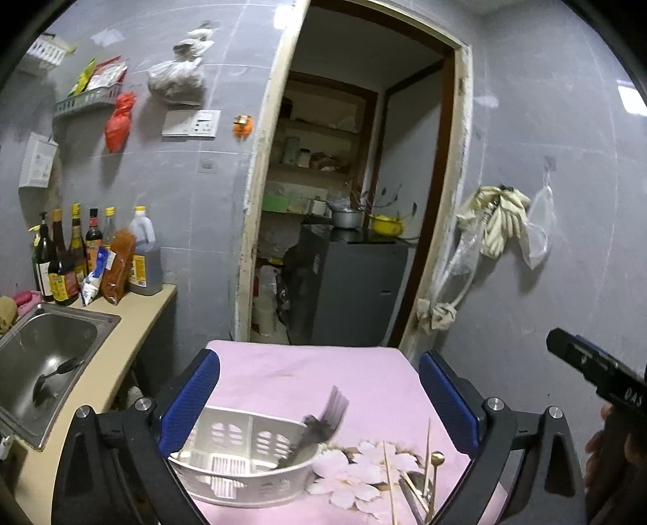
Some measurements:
range delta the hose at (468, 284) minus the white slotted basket at (242, 464) - 58 cm
farther one between the gold spoon at (436, 458) and the grey cabinet at (352, 282) - the grey cabinet
range to the fork at (324, 420) - 20 cm
dist the fork at (324, 420) to the gold spoon at (436, 458) - 26 cm
the grey cabinet at (352, 282)–the white slotted basket at (242, 464) distance - 108 cm
nearer item, point (355, 328) vs the pink flowered cloth at (376, 388) - the pink flowered cloth at (376, 388)
point (176, 207) observed depth - 62 cm
depth to point (383, 364) - 54 cm
